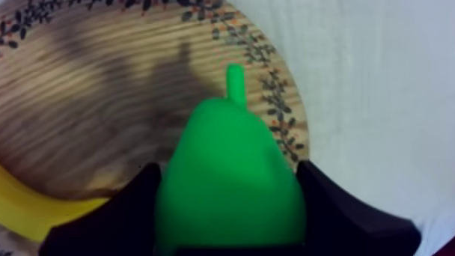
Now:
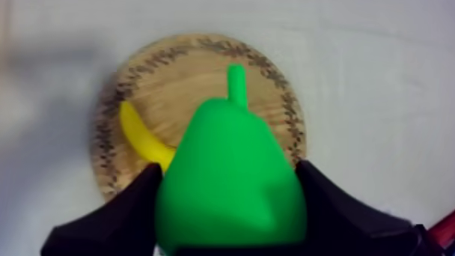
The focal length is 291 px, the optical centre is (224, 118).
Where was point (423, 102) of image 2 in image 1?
out of view
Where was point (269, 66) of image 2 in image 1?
[232, 18]
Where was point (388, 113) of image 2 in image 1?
[439, 90]
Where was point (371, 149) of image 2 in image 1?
[411, 149]
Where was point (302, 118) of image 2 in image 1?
[302, 117]
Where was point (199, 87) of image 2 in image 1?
[81, 80]
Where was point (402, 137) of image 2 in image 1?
[453, 124]
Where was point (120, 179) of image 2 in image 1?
out of view
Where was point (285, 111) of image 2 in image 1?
[266, 106]
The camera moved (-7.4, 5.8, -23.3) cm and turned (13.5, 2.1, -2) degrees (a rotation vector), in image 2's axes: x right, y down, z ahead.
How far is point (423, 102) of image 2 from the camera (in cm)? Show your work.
Same point in image 1: out of view, so can't triangulate
Estimated depth ≈ 61.1 cm
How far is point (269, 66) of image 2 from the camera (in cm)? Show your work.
Same point in image 1: (232, 18)
Lens distortion: too large to triangulate
Estimated depth ≈ 45.2 cm
